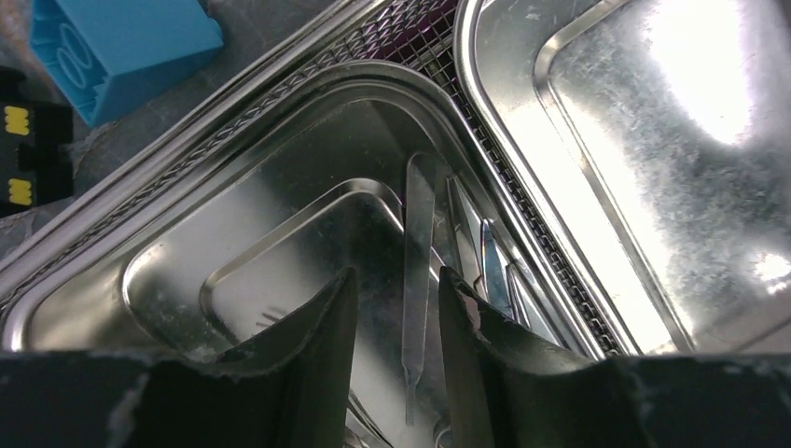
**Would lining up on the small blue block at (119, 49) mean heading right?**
No

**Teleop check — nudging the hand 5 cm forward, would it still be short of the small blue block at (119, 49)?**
No

